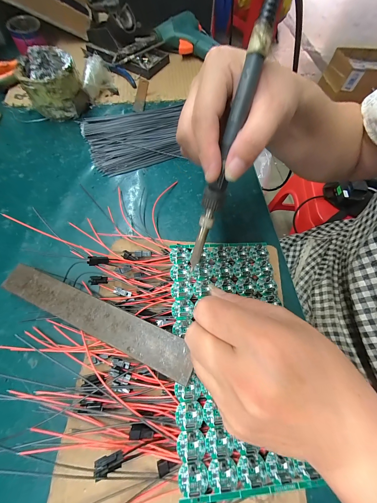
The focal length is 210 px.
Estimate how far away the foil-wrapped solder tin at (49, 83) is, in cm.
33.1
